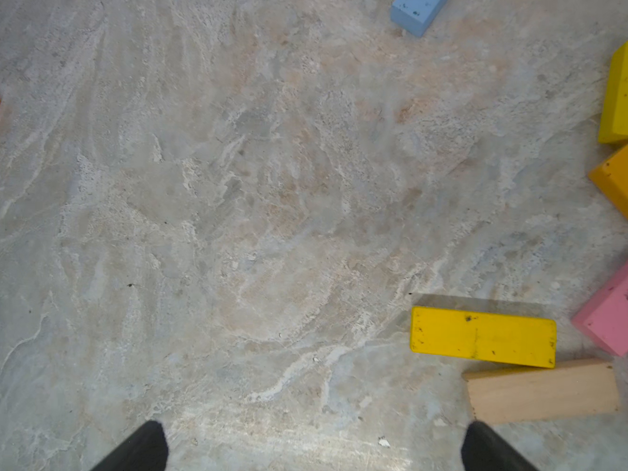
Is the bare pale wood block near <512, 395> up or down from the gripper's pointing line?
down
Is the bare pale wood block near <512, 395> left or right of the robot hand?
right
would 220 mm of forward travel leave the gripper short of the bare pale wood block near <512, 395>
no
